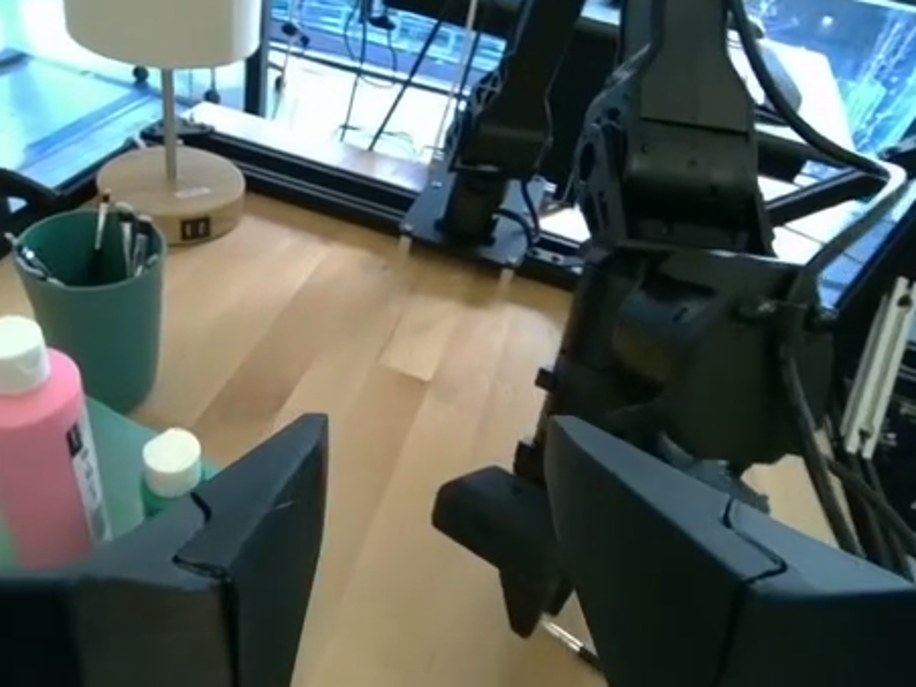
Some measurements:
### Suppose the picture were reflected as in a mirror. Where would the dark green cup sit relative to the gripper, left or right?
right

### From the camera's view, which side of the gripper, right or left, is opposite the side the dark green cup is on?
right

### If someone named the wrong side of the shorter green bottle at (177, 471) for the taller pink bottle at (19, 394) from the camera's view, which side would the error say: right or left?
right

### Scanning the image column by column from left to right, which do you reach first, the taller pink bottle at (19, 394) or the shorter green bottle at (177, 471)?
the taller pink bottle

### If the white cap at (7, 345) were moved farther out on its current side of the gripper, which way would it go in the image, left or right?
left

